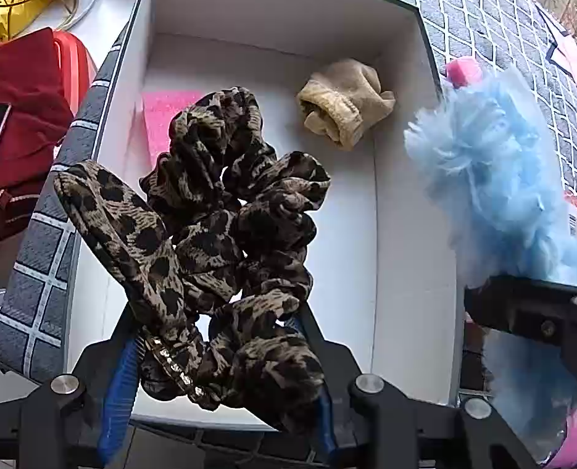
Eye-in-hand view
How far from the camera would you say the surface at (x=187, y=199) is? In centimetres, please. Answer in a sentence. In camera coordinates, the surface at (x=187, y=199) has a depth of 10.2 centimetres.
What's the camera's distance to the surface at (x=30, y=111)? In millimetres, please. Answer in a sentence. The camera sees the surface at (x=30, y=111) at a depth of 451 millimetres.
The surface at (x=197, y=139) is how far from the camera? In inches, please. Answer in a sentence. From the lens, the surface at (x=197, y=139) is about 3.9 inches away.
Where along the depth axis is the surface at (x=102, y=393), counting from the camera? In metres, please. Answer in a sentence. From the lens, the surface at (x=102, y=393) is about 0.071 metres away.
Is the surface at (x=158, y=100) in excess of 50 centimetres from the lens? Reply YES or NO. NO
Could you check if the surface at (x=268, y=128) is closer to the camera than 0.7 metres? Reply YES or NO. YES
